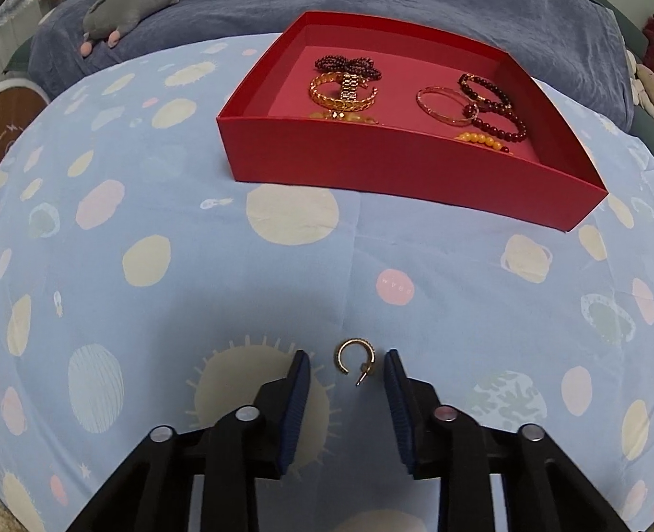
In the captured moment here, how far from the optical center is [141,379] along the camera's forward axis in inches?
4.59

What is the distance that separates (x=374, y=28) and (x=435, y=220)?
258mm

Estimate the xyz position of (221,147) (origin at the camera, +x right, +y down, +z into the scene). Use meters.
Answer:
(-0.076, -0.085, 0.189)

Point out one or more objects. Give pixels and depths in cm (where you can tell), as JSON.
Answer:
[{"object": "red box", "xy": [392, 175], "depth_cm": 15.4}, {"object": "small gold hoop earring", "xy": [351, 360]}, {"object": "grey plush toy", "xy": [123, 7]}, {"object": "blue planet-print cloth", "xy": [200, 281], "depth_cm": 14.2}]

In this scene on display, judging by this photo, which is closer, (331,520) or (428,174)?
(331,520)

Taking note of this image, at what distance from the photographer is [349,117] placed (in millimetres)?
196

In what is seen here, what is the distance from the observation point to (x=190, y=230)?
0.512ft

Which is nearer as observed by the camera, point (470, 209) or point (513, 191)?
point (513, 191)

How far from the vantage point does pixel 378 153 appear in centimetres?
14.2

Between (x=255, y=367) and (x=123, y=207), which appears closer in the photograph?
(x=255, y=367)

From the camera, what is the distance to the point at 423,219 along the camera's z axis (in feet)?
0.53

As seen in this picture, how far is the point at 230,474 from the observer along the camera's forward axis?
5.3 cm

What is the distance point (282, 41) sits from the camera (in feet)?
0.64

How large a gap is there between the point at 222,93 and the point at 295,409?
10.46 inches

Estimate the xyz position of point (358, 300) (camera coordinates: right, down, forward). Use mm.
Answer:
(15, 16, 139)

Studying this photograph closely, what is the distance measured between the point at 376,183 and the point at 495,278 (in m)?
0.09

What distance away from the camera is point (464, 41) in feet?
0.78

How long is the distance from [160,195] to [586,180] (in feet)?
0.96
